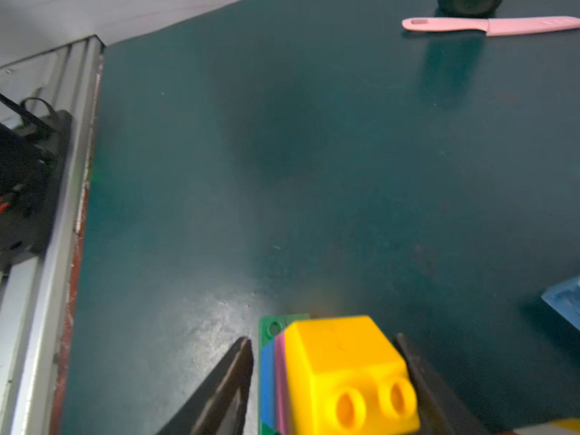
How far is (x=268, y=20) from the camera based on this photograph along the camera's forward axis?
403mm

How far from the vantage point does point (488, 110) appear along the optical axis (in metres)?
0.227

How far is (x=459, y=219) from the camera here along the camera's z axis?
181 mm

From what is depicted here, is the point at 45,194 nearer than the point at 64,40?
Yes

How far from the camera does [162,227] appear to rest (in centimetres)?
23.4

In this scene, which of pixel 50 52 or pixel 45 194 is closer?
pixel 45 194

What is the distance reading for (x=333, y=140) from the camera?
0.809 feet

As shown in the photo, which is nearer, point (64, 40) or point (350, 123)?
point (350, 123)

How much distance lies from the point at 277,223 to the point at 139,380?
13.7cm

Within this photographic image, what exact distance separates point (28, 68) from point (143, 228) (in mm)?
423

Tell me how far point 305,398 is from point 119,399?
0.555 feet

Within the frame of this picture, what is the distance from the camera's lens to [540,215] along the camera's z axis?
0.170m

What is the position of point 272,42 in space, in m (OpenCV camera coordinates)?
(-0.025, -0.244, 0.365)

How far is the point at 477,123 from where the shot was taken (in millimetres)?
222

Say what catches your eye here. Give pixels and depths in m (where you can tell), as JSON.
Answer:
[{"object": "yellow cap", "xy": [342, 361]}, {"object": "smooth pink knife", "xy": [492, 24], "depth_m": 0.278}]

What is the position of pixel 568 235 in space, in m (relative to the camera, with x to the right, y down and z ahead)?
(0.205, 0.012, 0.159)

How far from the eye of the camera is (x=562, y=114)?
0.685 ft

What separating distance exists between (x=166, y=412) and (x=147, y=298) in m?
0.076
